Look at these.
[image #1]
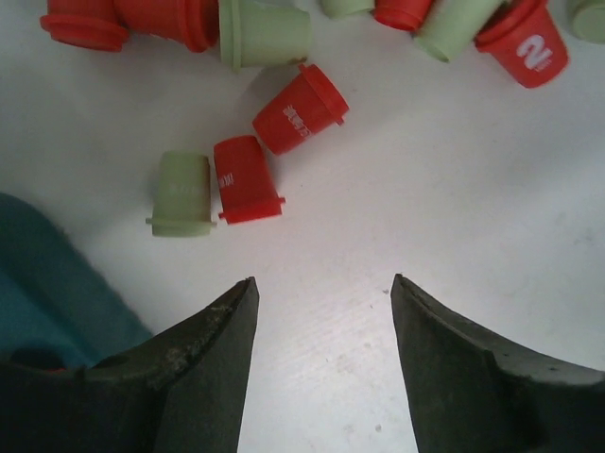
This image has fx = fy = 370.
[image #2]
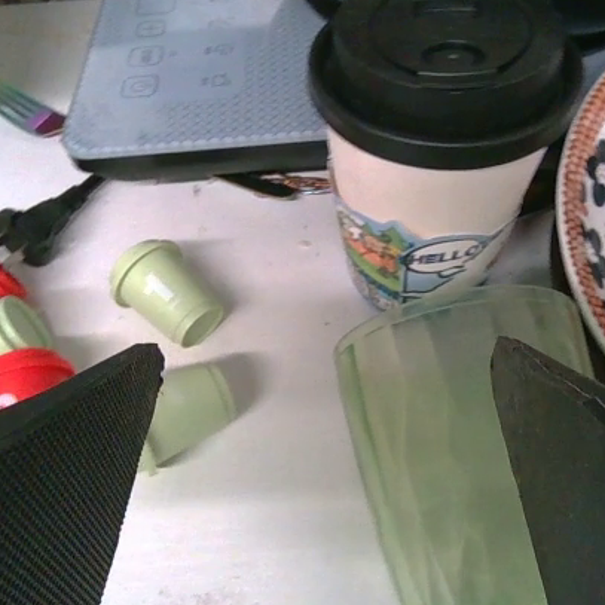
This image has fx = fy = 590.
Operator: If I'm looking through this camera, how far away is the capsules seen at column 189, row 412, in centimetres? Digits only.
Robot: 21
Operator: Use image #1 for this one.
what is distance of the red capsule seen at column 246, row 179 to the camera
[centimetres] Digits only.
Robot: 18
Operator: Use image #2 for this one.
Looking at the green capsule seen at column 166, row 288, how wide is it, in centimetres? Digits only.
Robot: 3
